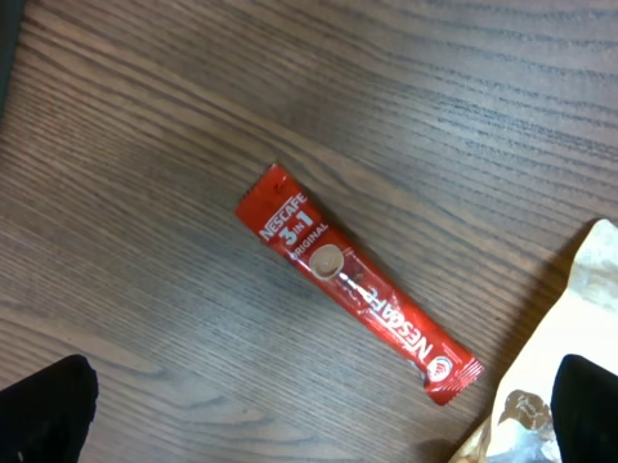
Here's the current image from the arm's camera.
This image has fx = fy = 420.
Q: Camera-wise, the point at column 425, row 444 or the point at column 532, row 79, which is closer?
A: the point at column 532, row 79
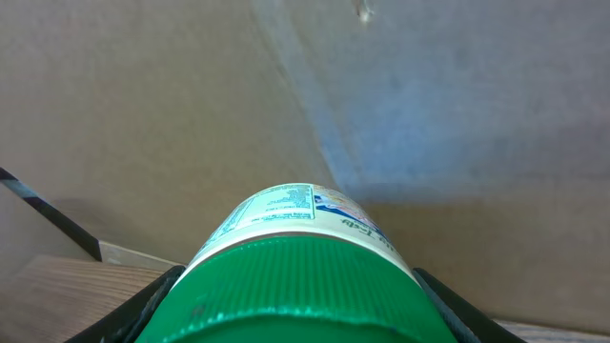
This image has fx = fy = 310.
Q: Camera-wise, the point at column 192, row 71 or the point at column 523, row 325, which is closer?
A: the point at column 192, row 71
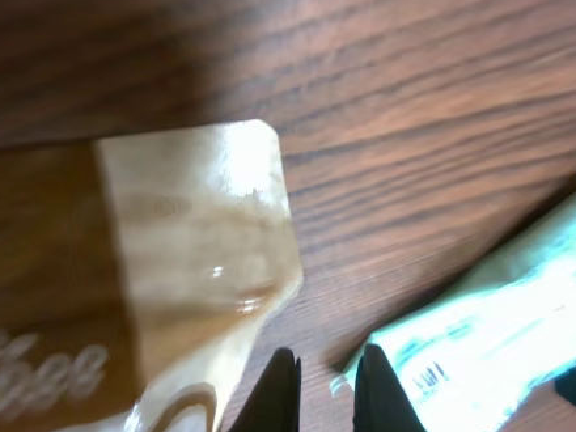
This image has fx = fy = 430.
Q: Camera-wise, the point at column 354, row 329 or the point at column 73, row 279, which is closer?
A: the point at column 73, row 279
